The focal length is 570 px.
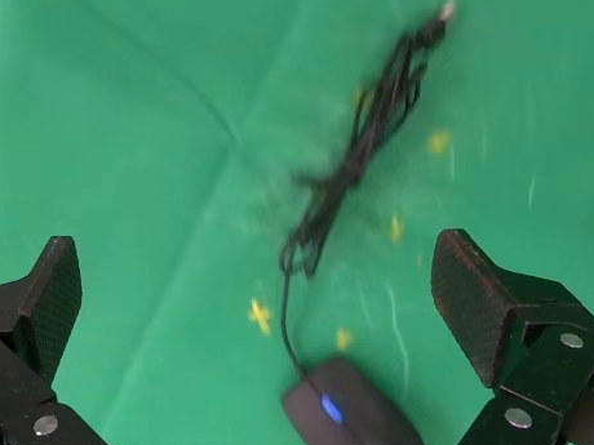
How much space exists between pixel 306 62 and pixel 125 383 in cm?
22.0

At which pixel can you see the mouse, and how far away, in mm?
[353, 419], 355 mm

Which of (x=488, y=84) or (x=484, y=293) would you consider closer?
(x=484, y=293)

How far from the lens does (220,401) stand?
0.352 metres

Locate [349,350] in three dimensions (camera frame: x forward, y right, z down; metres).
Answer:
(0.365, 0.032, 0.081)

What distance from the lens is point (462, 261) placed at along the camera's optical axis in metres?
0.139

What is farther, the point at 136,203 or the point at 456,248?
the point at 136,203

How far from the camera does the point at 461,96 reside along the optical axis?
0.348 metres

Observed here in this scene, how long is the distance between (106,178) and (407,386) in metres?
0.233

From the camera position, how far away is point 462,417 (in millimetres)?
394

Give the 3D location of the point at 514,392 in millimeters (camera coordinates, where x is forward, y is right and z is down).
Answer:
(92, 33, 26)

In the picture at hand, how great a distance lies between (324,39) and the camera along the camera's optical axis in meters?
0.321

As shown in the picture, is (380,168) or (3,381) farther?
(380,168)

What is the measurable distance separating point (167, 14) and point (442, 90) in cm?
16.5

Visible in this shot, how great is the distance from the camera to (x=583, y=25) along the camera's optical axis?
1.174 feet

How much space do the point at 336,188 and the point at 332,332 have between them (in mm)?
91

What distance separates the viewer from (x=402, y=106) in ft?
1.115

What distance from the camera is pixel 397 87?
0.336 metres
